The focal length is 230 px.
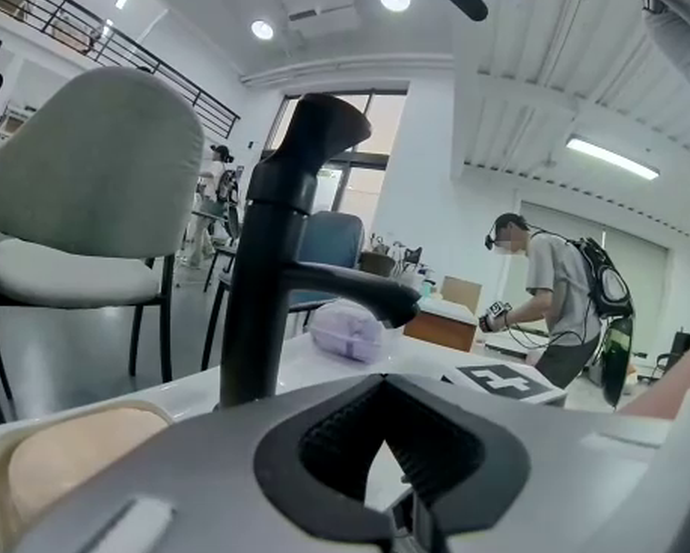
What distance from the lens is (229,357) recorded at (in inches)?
5.68

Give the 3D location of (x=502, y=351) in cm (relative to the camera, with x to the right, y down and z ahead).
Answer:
(211.8, 108.0, 258.5)

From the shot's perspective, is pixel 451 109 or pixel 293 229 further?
pixel 451 109

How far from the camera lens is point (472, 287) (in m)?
3.172

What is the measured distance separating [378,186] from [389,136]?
107.2 cm

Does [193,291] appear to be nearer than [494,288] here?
Yes

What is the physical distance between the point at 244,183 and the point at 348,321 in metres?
5.859

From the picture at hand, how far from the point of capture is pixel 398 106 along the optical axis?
3.870 metres

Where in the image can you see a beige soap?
(59, 449)

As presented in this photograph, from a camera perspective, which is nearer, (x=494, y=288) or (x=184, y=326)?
(x=184, y=326)

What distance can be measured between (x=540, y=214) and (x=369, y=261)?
3.519 metres

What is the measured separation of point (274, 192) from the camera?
12.6 cm

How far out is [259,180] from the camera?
0.127 m

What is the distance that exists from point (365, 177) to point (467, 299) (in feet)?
9.723

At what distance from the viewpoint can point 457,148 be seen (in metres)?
2.463

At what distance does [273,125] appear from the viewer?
4930 mm

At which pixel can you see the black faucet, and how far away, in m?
(277,259), 0.134 m

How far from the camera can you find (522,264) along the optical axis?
2987mm

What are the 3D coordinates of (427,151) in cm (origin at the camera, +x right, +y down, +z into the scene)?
(137.5, -218.9, 342.9)
